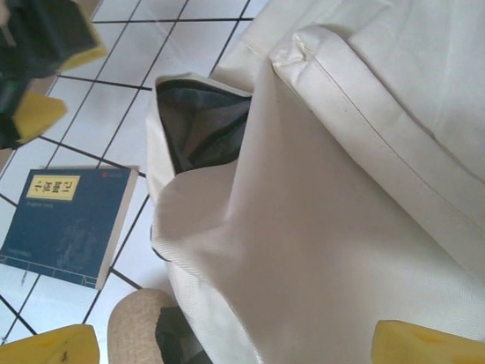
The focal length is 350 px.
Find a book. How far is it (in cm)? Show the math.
Location: (69, 222)
Endpoints: (49, 275), (82, 167)
Size in pixels = sqrt((82 - 49)^2 + (275 - 167)^2) = 113 px
Real size ≈ 12.9 cm
Distance = focal length * real size / size in pixels = 350 * 12.9 / 113 = 40.0 cm
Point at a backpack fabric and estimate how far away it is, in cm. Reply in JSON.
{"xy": [297, 263], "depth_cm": 19.0}
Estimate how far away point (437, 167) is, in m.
0.199
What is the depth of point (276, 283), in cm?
17.3
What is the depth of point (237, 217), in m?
0.181
